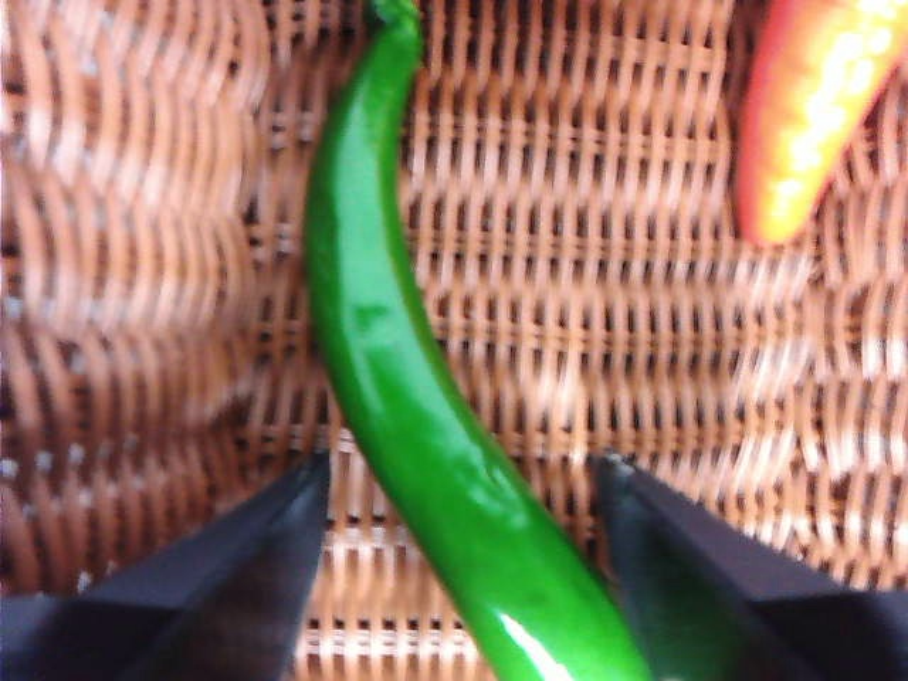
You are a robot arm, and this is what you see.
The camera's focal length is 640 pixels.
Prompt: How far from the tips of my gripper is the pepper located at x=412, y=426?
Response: 1.9 cm.

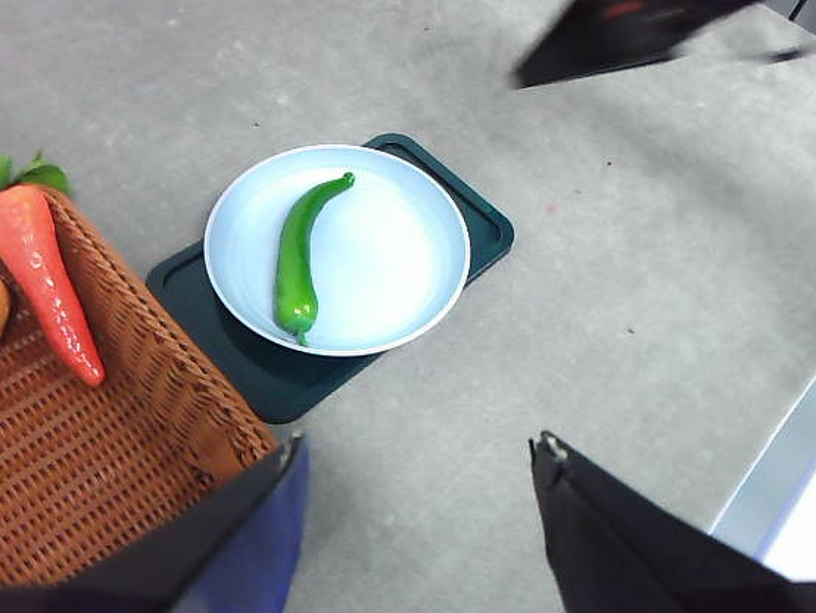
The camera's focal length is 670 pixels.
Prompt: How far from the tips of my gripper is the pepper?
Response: 40.4 cm.

